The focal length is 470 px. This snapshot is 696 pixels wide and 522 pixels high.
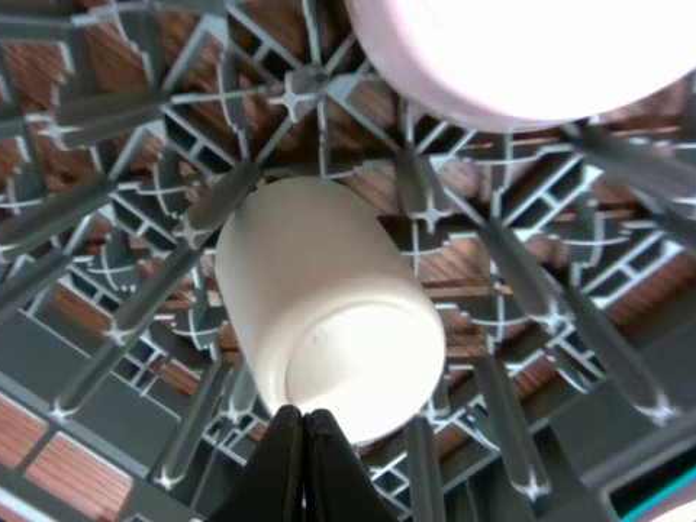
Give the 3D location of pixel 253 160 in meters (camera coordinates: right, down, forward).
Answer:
(-0.044, -0.046, 0.214)

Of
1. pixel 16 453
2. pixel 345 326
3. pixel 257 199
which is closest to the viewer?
pixel 345 326

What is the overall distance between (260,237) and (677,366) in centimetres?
19.6

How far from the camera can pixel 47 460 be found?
33.1 centimetres

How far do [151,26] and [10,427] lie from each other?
30.0cm

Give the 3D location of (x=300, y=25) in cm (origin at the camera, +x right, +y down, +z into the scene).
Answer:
(-2.0, -9.7, 19.2)

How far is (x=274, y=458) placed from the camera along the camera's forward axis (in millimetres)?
69

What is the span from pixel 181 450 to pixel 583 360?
0.201 metres

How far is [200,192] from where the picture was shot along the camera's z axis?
0.220m

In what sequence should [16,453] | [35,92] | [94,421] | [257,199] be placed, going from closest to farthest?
[257,199]
[35,92]
[94,421]
[16,453]

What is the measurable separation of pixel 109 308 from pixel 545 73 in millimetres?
236

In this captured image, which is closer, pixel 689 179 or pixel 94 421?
pixel 689 179

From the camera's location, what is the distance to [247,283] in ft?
0.492

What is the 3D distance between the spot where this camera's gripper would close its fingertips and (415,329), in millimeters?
51

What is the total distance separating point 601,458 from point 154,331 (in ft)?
0.764

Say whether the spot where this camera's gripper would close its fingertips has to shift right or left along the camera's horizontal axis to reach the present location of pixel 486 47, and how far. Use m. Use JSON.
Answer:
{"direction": "right", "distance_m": 0.044}

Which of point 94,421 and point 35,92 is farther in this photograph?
point 94,421

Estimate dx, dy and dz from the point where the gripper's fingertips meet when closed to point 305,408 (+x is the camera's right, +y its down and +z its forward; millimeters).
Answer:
(-3, 8, 40)

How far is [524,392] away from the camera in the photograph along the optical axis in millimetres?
272

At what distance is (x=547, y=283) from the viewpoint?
0.163m

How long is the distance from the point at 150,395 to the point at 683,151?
0.955 ft

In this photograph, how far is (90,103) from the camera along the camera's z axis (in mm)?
153

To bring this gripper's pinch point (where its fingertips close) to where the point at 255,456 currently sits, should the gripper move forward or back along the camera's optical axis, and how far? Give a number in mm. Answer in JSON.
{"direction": "back", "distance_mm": 24}

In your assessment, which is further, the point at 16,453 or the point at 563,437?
the point at 16,453

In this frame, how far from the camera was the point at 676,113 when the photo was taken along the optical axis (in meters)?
0.205

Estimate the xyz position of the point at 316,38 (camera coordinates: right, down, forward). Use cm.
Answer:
(-1.3, -8.9, 18.8)

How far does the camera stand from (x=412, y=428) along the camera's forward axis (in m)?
0.261
